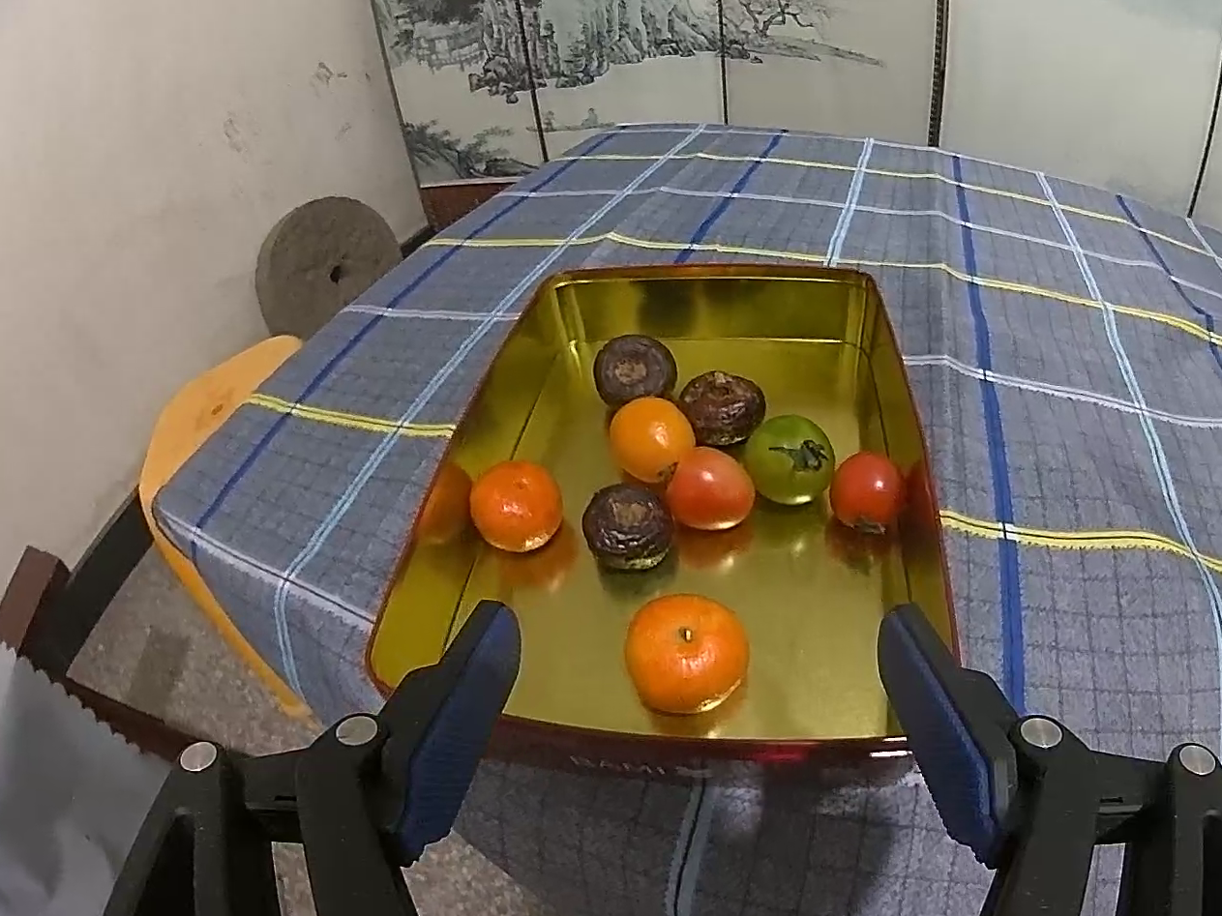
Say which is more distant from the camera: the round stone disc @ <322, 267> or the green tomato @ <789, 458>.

round stone disc

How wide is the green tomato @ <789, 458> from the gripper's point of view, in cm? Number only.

3.5

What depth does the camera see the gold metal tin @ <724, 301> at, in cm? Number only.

31.1

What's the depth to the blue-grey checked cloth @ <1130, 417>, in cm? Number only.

27.0

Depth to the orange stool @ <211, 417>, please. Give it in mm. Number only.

590

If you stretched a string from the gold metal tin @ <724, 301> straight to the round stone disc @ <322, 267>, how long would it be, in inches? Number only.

57.3

